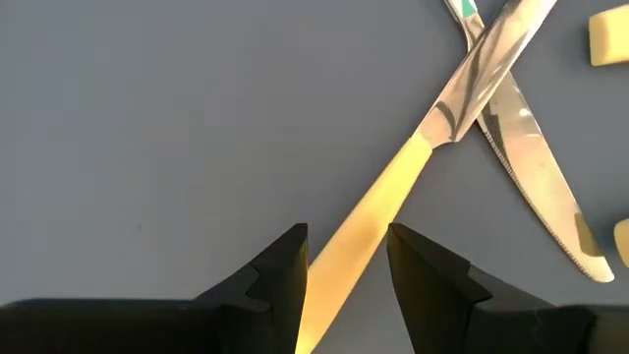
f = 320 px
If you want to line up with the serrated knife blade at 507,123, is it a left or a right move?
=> right
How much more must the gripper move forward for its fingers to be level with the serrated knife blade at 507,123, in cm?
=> 2.2 cm
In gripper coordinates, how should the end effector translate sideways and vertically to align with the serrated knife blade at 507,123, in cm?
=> right 6.1 cm, up 3.5 cm
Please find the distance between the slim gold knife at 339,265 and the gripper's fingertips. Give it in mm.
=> 12 mm
